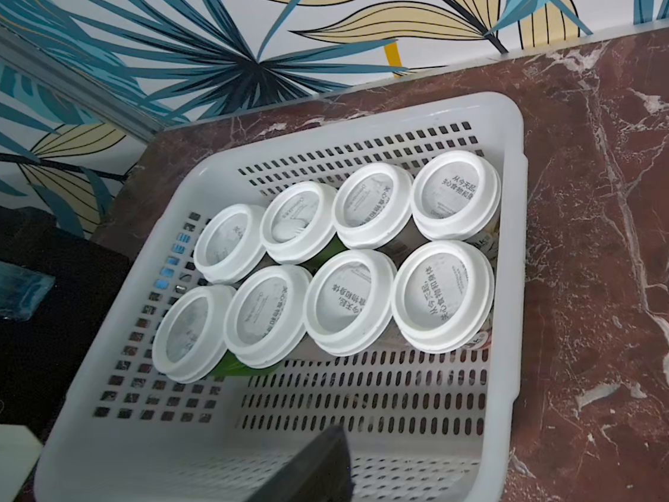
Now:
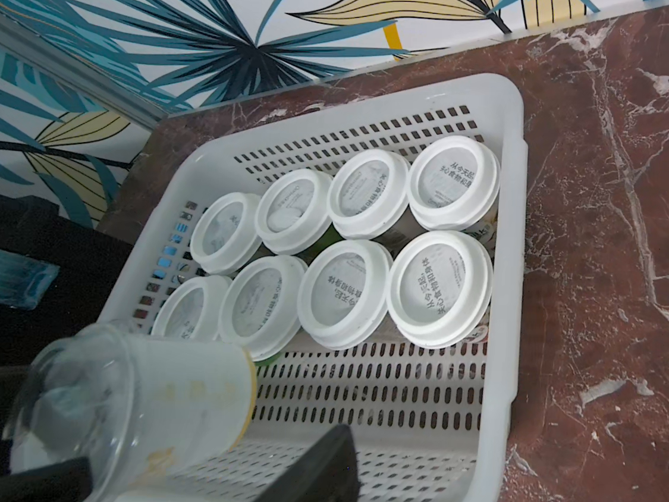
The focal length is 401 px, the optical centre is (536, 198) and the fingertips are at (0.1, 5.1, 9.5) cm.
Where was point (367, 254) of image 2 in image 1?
[371, 263]
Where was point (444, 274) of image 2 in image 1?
[447, 282]
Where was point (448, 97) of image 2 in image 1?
[450, 114]
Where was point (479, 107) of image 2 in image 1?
[480, 123]
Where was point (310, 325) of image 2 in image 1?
[315, 332]
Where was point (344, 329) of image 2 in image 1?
[349, 335]
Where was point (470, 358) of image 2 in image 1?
[469, 364]
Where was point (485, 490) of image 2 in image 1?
[487, 489]
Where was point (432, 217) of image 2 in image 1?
[435, 228]
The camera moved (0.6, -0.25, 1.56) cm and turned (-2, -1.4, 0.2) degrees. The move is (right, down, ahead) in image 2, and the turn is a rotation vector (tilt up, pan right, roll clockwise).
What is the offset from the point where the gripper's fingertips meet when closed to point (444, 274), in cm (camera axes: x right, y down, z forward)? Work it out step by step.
Same point in image 1: (447, 282)
Lens distortion: small
Corrected for the turn = (447, 282) rotated by (2, 1.4, -0.2) degrees = (458, 267)
Parallax in x = 458 - 444 = 14 px
Pixels from centre = 458 - 536 = -78 px
Depth = (focal length * move right - pixels from centre * move ahead) / parallax = (401 * 0.6 - (-78) * 1.56) / 14 = (240.6 - (-121.68)) / 14 = 362.28 / 14 = 25.9 cm
Right of the camera: about -6.0 cm
Down from the camera: about 4.6 cm
Offset = (right, down, depth) - fingertips = (-6.0, 4.6, 25.9) - (0.1, 5.1, 9.5) = (-6.1, -0.5, 16.4) cm
Is that point where the fingertips would close? no
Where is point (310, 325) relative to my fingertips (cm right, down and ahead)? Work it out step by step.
Same point in image 1: (315, 332)
Lens distortion: small
Corrected for the turn = (315, 332) rotated by (2, 1.4, -0.2) degrees = (330, 316)
Parallax in x = 330 - 310 = 20 px
Pixels from centre = 330 - 536 = -206 px
Depth = (focal length * move right - pixels from centre * move ahead) / parallax = (401 * 0.6 - (-206) * 1.56) / 20 = (240.6 - (-321.36)) / 20 = 561.96 / 20 = 28.1 cm
Right of the camera: about -15.9 cm
Down from the camera: about 8.3 cm
Offset = (right, down, depth) - fingertips = (-15.9, 8.3, 28.1) - (0.1, 5.1, 9.5) = (-16.0, 3.2, 18.6) cm
Is that point where the fingertips would close? no
